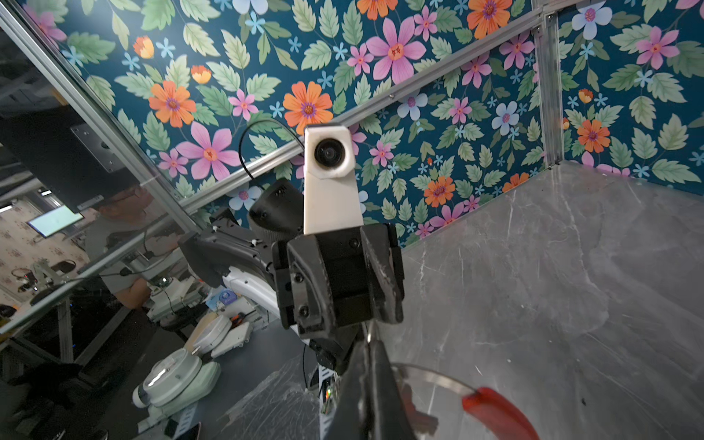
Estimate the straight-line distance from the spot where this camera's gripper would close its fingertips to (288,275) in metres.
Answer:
0.106

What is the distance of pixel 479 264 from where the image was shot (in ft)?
1.918

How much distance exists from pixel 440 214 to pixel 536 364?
0.472 m

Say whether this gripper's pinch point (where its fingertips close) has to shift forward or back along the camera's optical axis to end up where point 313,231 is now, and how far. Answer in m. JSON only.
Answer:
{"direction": "forward", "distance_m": 0.095}

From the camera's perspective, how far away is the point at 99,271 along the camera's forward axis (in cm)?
59.8

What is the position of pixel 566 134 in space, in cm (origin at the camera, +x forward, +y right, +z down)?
(73.4, 58.3, -21.6)

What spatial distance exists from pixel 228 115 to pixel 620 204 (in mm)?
910

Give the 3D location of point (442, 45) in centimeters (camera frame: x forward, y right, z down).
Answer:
(62.2, 18.2, -39.3)

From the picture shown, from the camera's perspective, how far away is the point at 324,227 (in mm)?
191

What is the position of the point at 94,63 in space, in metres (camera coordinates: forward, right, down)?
(0.493, -0.548, -0.276)

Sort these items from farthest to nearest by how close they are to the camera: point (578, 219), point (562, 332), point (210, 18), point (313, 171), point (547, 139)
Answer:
point (547, 139) > point (578, 219) > point (210, 18) > point (562, 332) > point (313, 171)

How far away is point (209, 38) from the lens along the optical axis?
1.702ft

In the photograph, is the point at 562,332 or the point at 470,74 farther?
the point at 470,74

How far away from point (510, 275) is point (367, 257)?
475mm

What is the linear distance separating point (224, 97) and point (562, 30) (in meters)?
0.835

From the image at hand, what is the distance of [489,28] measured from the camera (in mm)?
631

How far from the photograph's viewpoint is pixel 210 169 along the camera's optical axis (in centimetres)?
61.2

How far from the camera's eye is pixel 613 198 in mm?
567

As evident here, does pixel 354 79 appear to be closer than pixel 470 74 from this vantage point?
Yes

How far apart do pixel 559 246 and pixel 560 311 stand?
154 mm

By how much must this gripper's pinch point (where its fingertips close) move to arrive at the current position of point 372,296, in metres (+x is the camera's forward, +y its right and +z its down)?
(0.086, 0.004, 0.007)

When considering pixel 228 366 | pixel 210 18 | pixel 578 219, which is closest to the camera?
pixel 210 18

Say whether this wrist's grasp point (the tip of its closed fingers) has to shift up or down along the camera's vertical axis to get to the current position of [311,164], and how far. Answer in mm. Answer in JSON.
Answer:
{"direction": "up", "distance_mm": 83}

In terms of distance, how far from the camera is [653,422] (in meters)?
0.296

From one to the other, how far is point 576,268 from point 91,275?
1063 millimetres

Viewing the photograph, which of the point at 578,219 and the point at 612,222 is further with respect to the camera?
the point at 578,219

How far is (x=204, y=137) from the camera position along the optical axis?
1.917ft
